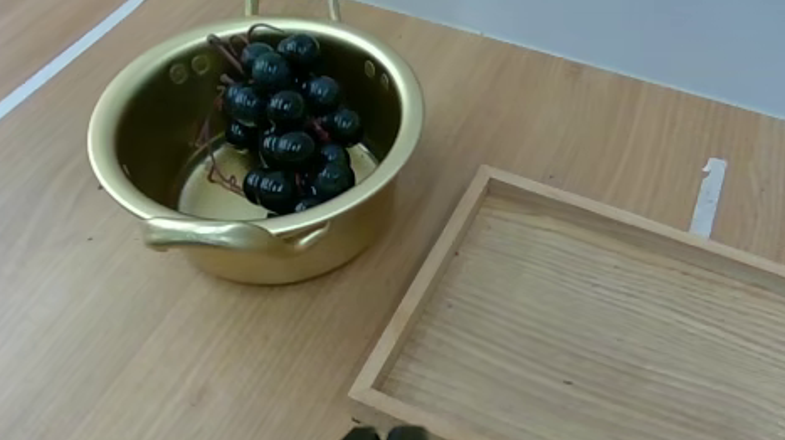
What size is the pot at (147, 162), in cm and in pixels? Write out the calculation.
Physical size ≈ 16.0 cm
Edge pixels: (182, 33), (355, 255)
Size in pixels = √((355 - 182)² + (255 - 33)²) = 281 px
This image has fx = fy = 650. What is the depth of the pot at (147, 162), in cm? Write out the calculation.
Depth = focal length × physical size / size in pixels = 650 × 16.0 / 281 = 37.0 cm
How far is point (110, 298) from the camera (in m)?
0.34
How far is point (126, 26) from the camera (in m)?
0.48
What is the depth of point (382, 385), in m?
0.31
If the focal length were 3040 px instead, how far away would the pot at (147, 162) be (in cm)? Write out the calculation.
Depth = focal length × physical size / size in pixels = 3040 × 16.0 / 281 = 173.1 cm
